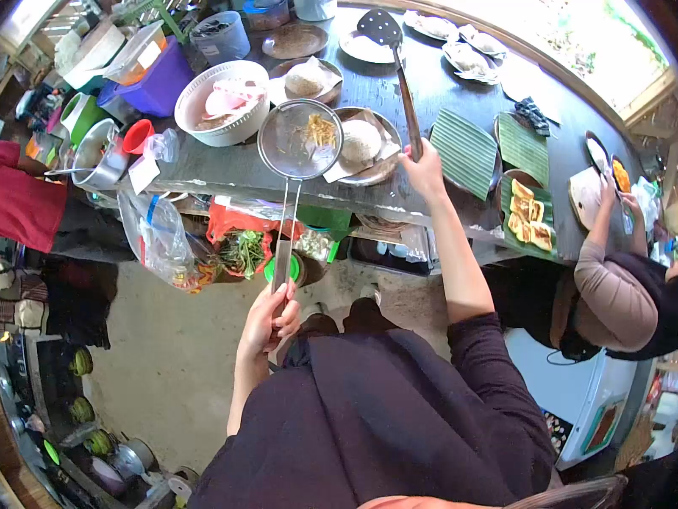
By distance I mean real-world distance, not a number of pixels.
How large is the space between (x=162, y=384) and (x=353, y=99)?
1.917 m

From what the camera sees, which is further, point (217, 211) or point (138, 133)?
point (217, 211)

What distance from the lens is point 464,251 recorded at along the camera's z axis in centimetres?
37.2

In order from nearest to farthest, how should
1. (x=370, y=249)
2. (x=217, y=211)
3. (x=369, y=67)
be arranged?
(x=369, y=67) < (x=217, y=211) < (x=370, y=249)

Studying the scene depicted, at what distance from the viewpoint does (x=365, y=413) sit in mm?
192

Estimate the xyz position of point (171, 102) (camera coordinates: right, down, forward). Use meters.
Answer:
(-0.426, -0.406, 0.487)

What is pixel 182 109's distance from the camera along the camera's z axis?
1.392 feet

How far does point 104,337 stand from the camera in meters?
1.300

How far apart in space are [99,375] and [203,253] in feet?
5.455

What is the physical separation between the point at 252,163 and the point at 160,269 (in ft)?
2.430

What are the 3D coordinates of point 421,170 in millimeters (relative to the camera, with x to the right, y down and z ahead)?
(134, -136, 392)

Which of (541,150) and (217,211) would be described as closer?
(541,150)

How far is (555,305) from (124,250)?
1.987 metres

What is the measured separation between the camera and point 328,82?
20.63 inches

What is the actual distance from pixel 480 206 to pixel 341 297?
3.285ft

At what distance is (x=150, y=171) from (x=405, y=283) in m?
1.312

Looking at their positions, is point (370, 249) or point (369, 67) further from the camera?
point (370, 249)

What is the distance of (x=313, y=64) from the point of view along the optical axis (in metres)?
0.512

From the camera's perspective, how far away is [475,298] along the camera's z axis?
0.354 meters

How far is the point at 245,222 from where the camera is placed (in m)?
0.940

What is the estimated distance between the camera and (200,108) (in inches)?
18.18

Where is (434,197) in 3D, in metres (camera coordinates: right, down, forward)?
(0.152, -0.091, 0.384)

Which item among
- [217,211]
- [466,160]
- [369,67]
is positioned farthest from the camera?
[217,211]
